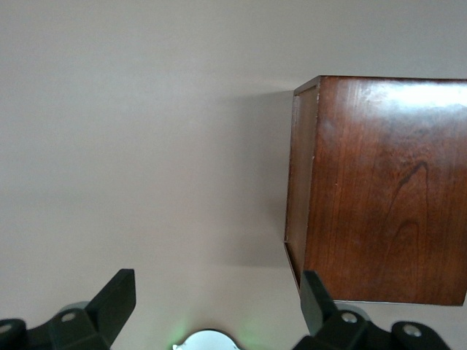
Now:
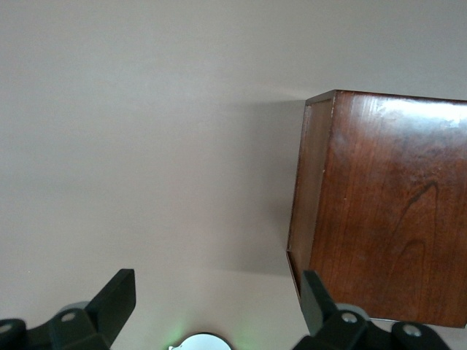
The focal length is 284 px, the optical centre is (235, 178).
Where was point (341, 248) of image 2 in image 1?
[336, 233]
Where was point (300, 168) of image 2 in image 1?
[292, 159]
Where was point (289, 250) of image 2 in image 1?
[286, 241]
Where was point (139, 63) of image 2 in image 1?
[126, 63]
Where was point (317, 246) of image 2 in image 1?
[312, 233]
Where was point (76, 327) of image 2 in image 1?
on the gripper
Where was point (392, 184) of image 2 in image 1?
[382, 166]
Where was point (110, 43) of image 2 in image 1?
[96, 45]
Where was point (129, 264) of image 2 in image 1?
[129, 265]
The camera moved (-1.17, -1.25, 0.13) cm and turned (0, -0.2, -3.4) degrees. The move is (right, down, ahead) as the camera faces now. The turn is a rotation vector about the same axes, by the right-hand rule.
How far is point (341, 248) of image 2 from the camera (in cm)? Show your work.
Same point in image 1: (336, 233)
Lens distortion: small
Corrected for the turn = (336, 233) rotated by (0, 0.2, 3.4) degrees = (334, 239)
Disparity in y = 239 - 248 = -9 px, too small to triangulate
Depth by eye: about 42.7 cm
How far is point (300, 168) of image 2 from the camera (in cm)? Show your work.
Same point in image 1: (292, 159)
Lens distortion: small
Corrected for the turn = (292, 159) rotated by (0, 0.2, 3.4) degrees = (294, 162)
Disparity in x = 294 - 300 = -6 px, too small to triangulate
Depth by eye: about 59.0 cm
